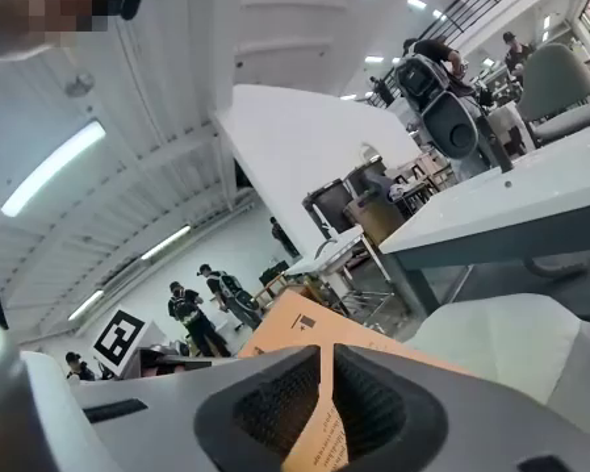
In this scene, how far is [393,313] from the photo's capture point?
1.50 m

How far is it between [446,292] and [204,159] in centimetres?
345.7

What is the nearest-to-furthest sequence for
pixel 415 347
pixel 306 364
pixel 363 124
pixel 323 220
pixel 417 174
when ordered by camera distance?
pixel 306 364, pixel 415 347, pixel 323 220, pixel 417 174, pixel 363 124

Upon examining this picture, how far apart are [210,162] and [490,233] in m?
3.61

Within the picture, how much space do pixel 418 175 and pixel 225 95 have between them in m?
2.71

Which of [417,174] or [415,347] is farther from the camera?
[417,174]

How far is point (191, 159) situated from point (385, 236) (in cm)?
294.9

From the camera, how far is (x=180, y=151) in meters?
2.31

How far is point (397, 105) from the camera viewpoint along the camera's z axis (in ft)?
17.00

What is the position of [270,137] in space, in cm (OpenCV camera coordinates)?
(-37.3, -136.5, 263.0)

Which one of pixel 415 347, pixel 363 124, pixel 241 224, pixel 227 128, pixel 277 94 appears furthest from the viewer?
pixel 241 224

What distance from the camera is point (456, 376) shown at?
52 millimetres

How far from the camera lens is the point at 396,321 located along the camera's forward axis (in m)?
1.40

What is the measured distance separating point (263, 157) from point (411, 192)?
6.108 feet

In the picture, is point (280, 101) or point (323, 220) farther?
point (280, 101)

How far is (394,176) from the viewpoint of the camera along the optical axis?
2.35 metres

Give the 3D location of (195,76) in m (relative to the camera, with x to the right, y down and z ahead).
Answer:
(-1.081, -1.613, 1.668)

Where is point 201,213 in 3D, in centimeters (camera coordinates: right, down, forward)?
(-206.0, -49.0, 426.8)

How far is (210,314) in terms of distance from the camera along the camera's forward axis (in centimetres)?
420.9

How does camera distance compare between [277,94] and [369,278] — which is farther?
[277,94]

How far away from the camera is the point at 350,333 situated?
0.658 feet

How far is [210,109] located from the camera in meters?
2.11

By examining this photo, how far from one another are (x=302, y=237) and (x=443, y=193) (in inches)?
71.48
